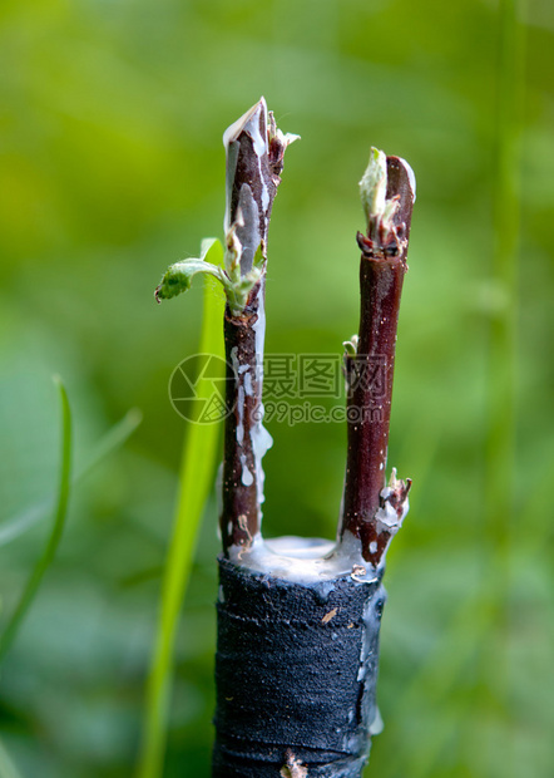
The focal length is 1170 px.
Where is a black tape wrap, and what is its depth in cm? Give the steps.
Position in the image: (293, 674)
Opposite edges: (286, 774), (301, 584)
Size in pixels = sqrt((301 - 286)^2 + (774 - 584)^2) = 191 px
Real size: about 3.6 cm
Distance from the camera = focal length * real size / size in pixels = 1170 * 3.6 / 191 = 22.1 cm
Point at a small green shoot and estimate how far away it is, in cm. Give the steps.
Position in the image: (216, 270)
Opposite edges: (161, 281), (263, 264)
Size in pixels = sqrt((263 - 161)^2 + (281 - 264)^2) = 103 px
Real size: about 1.9 cm
Distance from the camera = focal length * real size / size in pixels = 1170 * 1.9 / 103 = 21.6 cm
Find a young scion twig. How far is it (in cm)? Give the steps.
Position in the image: (247, 324)
Opposite edges: (240, 546), (262, 98)
Size in pixels = sqrt((262 - 240)^2 + (546 - 98)^2) = 449 px
Real size: about 8.1 cm
Distance from the camera = focal length * real size / size in pixels = 1170 * 8.1 / 449 = 21.1 cm
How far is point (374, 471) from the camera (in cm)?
21.8
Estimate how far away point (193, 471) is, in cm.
28.3
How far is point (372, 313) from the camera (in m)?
0.21
